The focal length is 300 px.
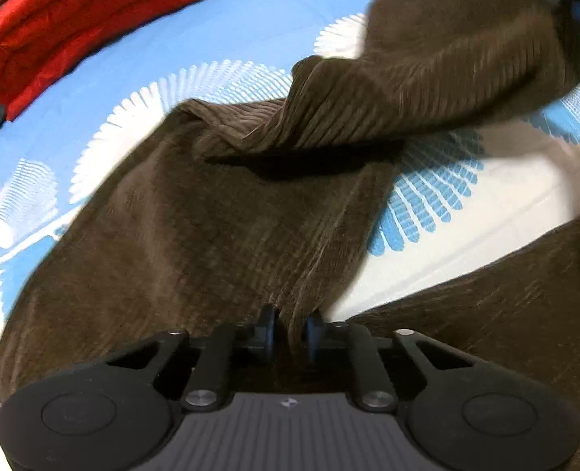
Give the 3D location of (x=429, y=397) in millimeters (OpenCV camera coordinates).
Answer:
(33, 38, 58)

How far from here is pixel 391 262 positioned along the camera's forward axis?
187 millimetres

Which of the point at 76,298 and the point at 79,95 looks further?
the point at 79,95

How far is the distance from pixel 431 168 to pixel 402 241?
68 mm

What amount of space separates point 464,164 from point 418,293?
0.12 m

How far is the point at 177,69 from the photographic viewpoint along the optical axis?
1.102 ft

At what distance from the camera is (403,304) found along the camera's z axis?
0.524ft

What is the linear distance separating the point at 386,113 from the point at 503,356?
0.17 metres

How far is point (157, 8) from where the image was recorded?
1.441 ft

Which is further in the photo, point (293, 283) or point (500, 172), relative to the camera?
point (500, 172)

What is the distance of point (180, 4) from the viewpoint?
0.45 metres

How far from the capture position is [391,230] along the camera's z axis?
19.6 centimetres

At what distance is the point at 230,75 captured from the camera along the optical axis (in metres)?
0.31

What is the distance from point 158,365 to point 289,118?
5.90 inches

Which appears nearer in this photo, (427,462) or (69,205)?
(427,462)

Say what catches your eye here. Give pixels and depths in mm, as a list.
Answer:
- brown corduroy pants (219,227): 193 mm
- blue-and-white patterned bedsheet (441,195): 202 mm

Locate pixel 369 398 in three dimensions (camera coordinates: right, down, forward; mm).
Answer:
(18, 37, 60)

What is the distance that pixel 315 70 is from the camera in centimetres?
16.0
